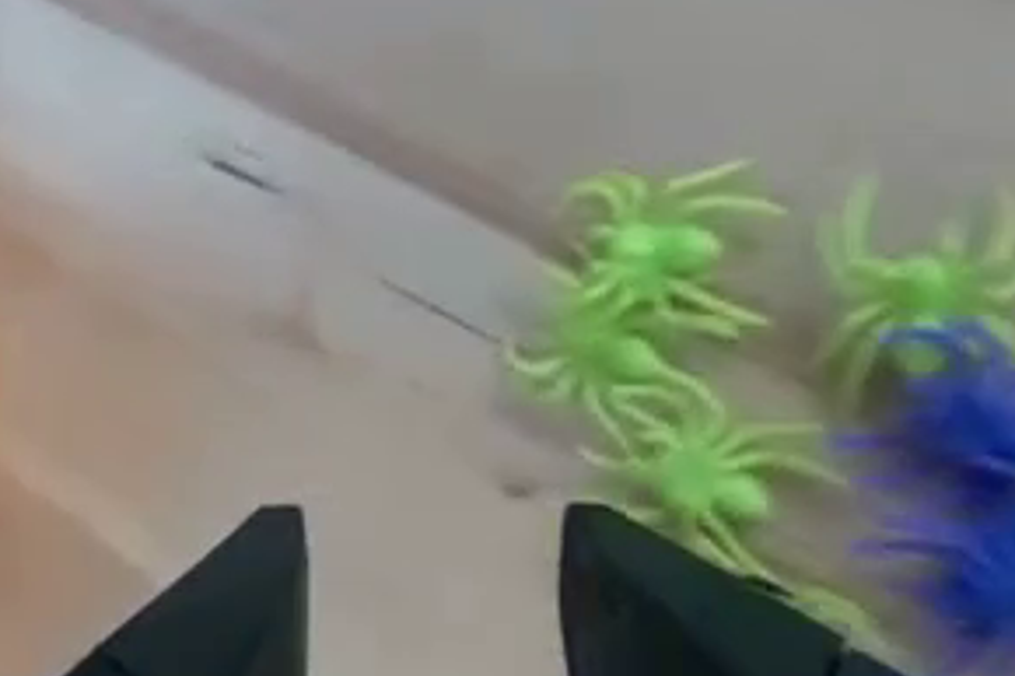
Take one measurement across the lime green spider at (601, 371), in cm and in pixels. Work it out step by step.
Real size ≈ 1.4 cm
Opposite edges: (577, 403), (634, 328)
Size in the image = √((634 - 577)² + (403 - 328)²) = 94 px
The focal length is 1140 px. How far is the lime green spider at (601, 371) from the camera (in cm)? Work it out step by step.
Distance = focal length × real size / size in the image = 1140 × 1.4 / 94 = 17.0 cm
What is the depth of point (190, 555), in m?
0.21
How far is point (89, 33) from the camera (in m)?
0.21
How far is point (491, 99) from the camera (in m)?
0.17
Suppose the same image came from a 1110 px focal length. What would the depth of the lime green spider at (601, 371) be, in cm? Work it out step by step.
Distance = focal length × real size / size in the image = 1110 × 1.4 / 94 = 16.5 cm
